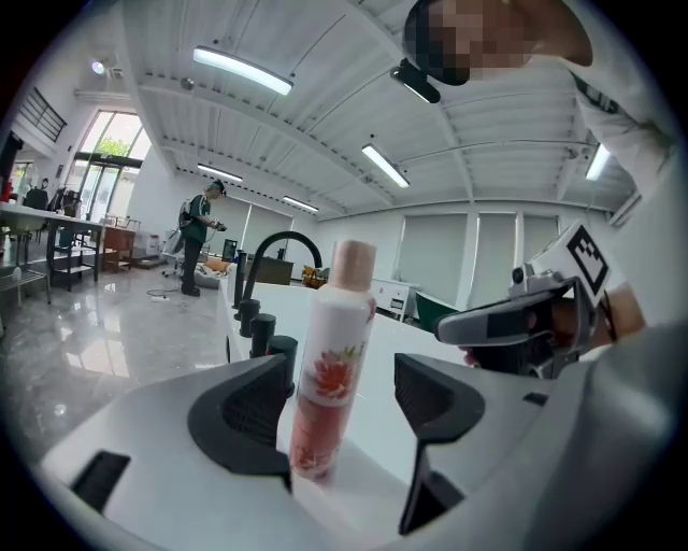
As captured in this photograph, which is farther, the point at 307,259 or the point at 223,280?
the point at 307,259

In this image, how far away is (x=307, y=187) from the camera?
453.0 centimetres

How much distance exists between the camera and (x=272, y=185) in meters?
4.466

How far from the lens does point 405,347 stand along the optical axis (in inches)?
20.42

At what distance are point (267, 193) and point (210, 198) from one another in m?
3.297

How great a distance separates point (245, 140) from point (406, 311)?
5196 millimetres

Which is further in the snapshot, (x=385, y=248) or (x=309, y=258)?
(x=309, y=258)

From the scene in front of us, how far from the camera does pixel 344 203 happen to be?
17.274 ft

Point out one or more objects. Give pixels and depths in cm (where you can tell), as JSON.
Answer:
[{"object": "bottle", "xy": [326, 370]}, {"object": "black arched spout", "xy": [286, 235], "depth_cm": 49.7}, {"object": "person", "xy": [198, 232]}]

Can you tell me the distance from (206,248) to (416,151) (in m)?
6.393

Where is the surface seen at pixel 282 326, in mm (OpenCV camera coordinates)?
(-214, 175, 528)

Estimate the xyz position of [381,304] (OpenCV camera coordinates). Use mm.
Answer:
(902, 682, 3853)

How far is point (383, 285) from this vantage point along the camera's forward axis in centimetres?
382.9

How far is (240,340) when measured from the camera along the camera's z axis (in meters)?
0.331

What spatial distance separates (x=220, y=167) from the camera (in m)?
3.255

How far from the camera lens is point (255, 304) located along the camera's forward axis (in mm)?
362

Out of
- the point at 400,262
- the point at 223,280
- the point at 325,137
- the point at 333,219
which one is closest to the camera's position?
the point at 223,280

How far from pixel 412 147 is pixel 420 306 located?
2.883 m
